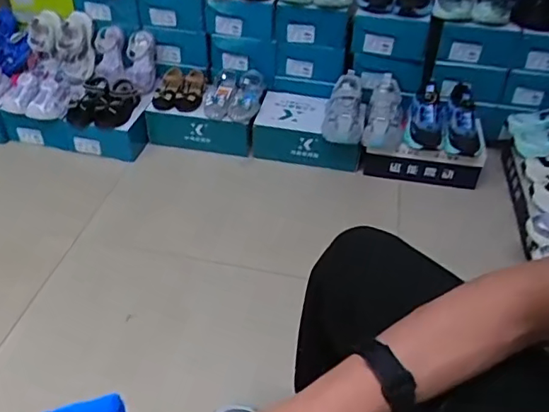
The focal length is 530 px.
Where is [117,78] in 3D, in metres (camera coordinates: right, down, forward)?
(-0.483, -0.393, 1.635)

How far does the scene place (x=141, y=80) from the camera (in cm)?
172.7

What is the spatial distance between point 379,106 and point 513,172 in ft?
1.33

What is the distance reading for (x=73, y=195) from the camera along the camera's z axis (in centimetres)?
135.3

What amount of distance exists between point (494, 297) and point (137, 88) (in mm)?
1386

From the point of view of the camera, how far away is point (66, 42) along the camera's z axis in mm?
1761

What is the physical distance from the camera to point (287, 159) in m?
1.61

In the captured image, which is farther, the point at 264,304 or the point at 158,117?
the point at 158,117

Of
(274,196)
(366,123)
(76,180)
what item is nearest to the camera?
(76,180)

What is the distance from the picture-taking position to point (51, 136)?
1652mm

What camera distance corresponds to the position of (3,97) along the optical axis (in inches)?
64.95

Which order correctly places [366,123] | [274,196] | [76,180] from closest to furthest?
1. [76,180]
2. [366,123]
3. [274,196]

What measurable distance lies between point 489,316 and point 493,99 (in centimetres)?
120.4

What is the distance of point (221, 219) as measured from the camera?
66.58 inches

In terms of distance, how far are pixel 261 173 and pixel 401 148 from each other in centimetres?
42.5

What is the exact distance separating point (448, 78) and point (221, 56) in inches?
26.96

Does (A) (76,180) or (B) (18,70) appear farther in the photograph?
(B) (18,70)

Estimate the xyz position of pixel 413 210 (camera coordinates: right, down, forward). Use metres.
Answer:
(0.428, 0.014, 1.633)

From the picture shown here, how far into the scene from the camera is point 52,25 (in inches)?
70.46

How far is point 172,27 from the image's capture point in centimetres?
167.0

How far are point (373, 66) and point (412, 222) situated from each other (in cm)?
49.8

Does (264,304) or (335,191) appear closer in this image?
(264,304)

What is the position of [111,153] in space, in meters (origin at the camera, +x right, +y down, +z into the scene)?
(-0.509, -0.164, 1.656)
